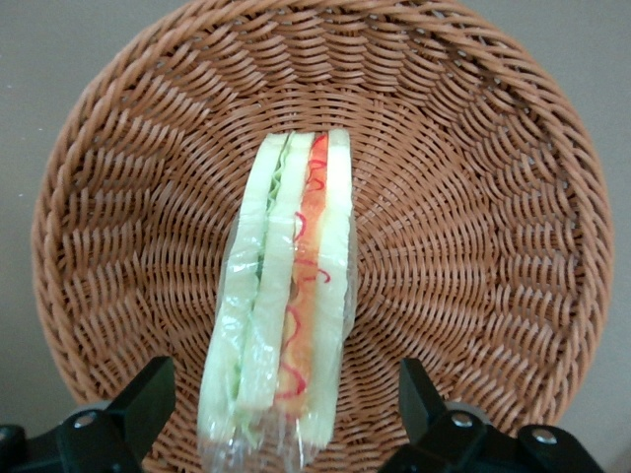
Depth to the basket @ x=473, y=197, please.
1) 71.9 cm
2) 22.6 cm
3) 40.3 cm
2) 22.6 cm

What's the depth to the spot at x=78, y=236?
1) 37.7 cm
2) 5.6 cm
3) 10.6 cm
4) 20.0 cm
4) 20.0 cm

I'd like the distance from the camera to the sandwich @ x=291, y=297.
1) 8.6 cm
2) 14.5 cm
2) 14.5 cm

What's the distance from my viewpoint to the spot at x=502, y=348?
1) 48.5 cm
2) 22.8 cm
2) 22.8 cm

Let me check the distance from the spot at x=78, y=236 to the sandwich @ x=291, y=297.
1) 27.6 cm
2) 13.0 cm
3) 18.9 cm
2) 13.0 cm

